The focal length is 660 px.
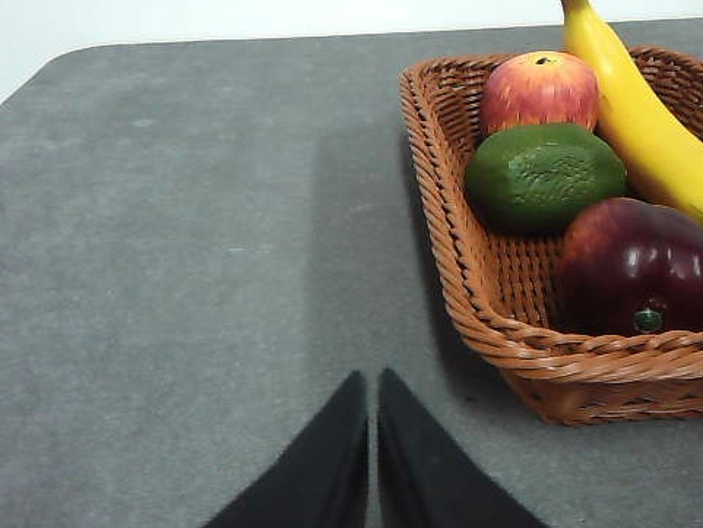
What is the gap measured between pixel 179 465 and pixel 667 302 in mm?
194

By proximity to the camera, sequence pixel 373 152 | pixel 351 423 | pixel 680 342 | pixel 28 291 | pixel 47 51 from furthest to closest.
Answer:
pixel 47 51
pixel 373 152
pixel 28 291
pixel 680 342
pixel 351 423

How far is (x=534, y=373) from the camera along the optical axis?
0.21 meters

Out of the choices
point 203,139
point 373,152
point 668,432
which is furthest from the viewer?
point 203,139

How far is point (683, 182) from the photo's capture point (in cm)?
32.4

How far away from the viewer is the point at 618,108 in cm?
37.8

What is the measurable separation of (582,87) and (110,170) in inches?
12.28

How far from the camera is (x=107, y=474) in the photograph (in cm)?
25.7

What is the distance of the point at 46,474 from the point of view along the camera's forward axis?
0.26m

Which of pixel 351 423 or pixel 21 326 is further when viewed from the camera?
pixel 21 326

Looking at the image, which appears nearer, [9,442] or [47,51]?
[9,442]

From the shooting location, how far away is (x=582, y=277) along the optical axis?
0.27 meters

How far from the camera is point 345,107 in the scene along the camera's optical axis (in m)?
0.54

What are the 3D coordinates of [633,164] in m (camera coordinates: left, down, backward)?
(-0.156, -0.055, -0.361)

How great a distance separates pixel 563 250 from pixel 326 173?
0.654 feet

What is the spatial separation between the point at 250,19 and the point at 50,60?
203mm

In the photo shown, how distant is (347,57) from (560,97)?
318 mm

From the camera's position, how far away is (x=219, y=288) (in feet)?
1.13

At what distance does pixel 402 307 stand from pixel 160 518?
14.2 centimetres

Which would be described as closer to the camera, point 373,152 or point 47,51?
point 373,152

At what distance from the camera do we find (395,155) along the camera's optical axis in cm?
45.9

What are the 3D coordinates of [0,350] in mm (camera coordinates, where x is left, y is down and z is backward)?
(161, 39, -315)

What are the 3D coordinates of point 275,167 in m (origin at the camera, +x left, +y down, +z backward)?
(0.052, -0.066, -0.454)
